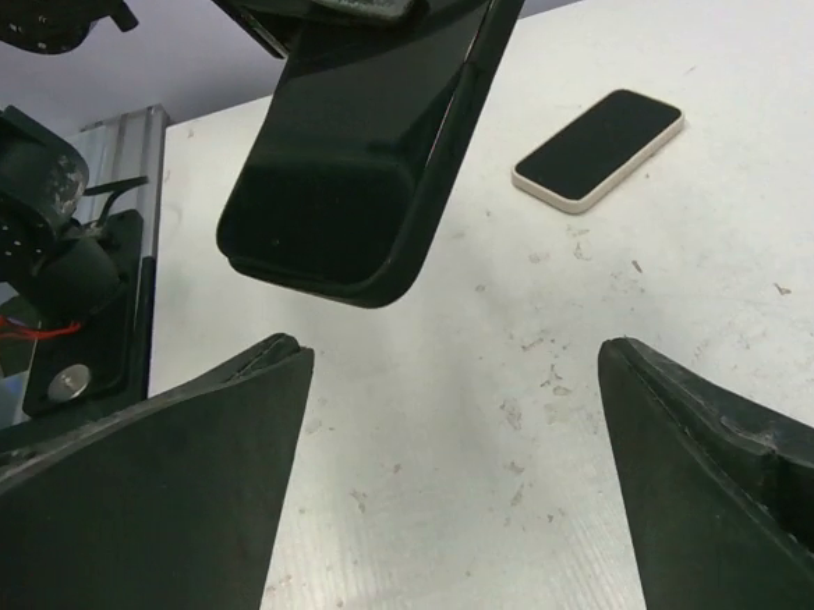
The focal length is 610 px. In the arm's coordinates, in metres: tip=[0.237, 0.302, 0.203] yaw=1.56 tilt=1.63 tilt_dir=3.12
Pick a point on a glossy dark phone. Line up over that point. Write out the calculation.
Glossy dark phone: pixel (339, 198)
Where the gripper would land: (518, 592)
Error right in the picture ≈ -0.028 m
Error up in the picture ≈ 0.038 m
Picture right, in the arm's axes = (cos(yaw), sin(yaw)) = (cos(1.56), sin(1.56)) = (0.011, 1.000)
Picture up, in the arm's axes = (-sin(yaw), cos(yaw)) = (-1.000, 0.011)
Move = error right * picture right + error up * picture up = -0.028 * (0.011, 1.000) + 0.038 * (-1.000, 0.011) = (-0.038, -0.028) m
Goal = tip + move = (0.237, 0.302) + (-0.038, -0.028) = (0.199, 0.274) m
Distance to move = sqrt((-0.038)^2 + (-0.028)^2) = 0.047 m
Lined up already (within 0.02 m)? 0.047 >= 0.02, so no
